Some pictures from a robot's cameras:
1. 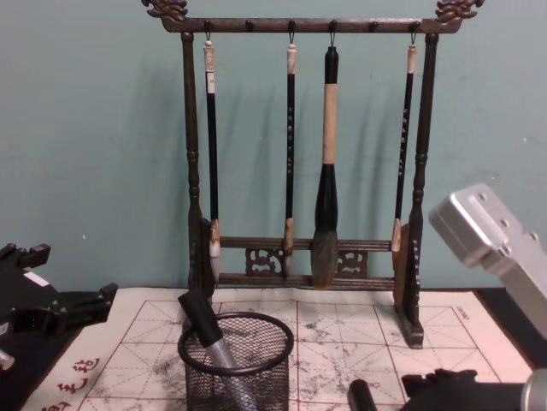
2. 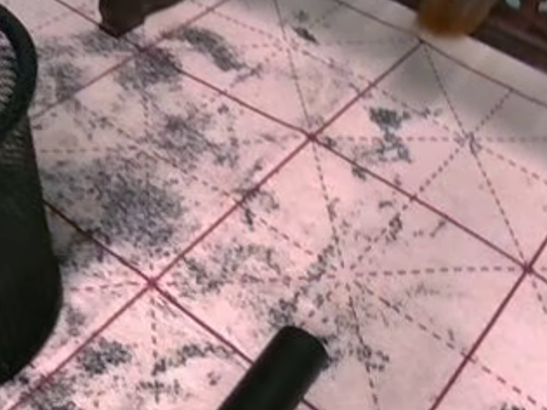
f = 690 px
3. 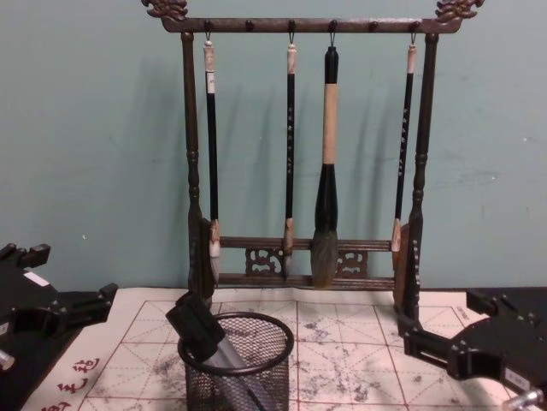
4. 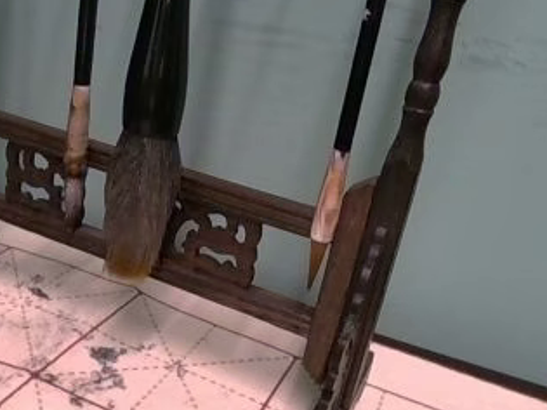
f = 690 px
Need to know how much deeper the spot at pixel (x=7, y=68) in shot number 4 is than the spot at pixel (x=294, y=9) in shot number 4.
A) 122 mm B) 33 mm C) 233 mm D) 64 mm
D
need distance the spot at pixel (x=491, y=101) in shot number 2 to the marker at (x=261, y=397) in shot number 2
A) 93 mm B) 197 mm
B
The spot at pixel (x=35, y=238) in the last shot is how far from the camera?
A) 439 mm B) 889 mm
A
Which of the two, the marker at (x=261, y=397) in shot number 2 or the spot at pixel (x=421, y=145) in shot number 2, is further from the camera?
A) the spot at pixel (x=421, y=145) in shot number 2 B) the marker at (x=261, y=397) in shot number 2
A
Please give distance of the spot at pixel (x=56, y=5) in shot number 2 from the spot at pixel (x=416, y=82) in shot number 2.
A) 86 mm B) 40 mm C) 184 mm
C
